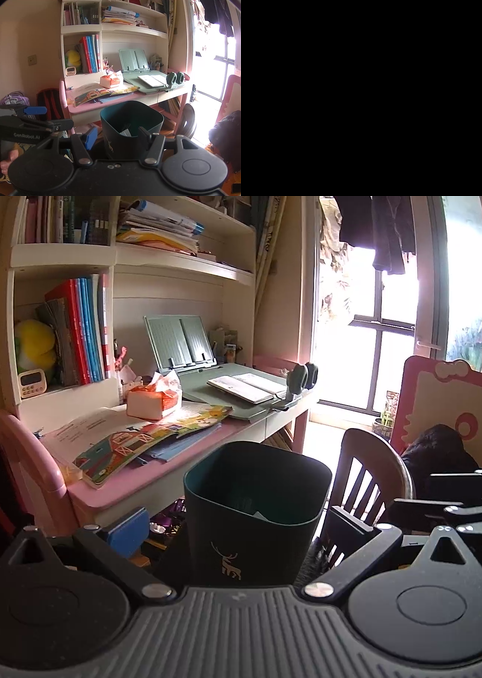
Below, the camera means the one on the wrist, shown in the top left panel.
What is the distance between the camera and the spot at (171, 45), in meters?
1.100 m

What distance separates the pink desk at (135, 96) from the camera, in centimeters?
63.7 cm

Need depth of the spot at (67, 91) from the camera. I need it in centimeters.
74.0 cm

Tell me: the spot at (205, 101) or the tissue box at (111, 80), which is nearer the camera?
the tissue box at (111, 80)

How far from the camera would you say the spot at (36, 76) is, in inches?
30.7 in

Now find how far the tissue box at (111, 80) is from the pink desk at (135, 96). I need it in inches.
6.6 in

